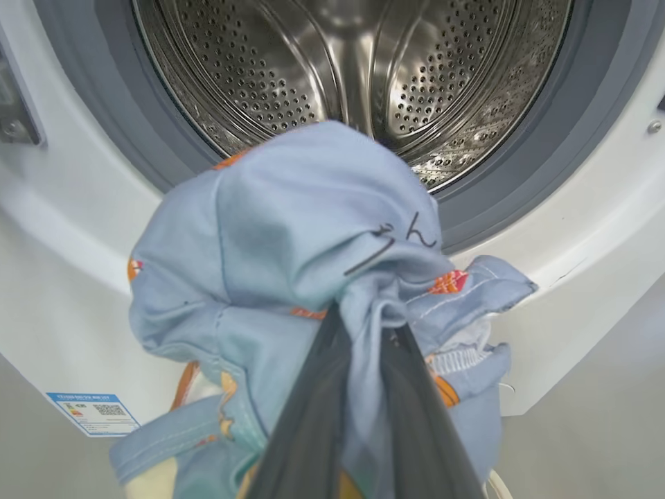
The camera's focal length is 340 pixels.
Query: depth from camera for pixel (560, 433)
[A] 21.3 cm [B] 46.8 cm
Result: [B] 46.8 cm
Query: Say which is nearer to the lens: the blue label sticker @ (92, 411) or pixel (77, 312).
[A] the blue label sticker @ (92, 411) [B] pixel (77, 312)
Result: [B] pixel (77, 312)
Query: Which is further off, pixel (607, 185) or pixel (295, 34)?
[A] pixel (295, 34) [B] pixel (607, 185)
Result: [A] pixel (295, 34)
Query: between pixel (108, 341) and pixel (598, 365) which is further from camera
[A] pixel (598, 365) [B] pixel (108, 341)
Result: [A] pixel (598, 365)
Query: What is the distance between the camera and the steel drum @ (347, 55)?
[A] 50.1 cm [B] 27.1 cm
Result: [A] 50.1 cm
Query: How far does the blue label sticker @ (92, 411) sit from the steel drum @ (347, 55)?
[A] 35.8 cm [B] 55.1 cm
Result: [B] 55.1 cm
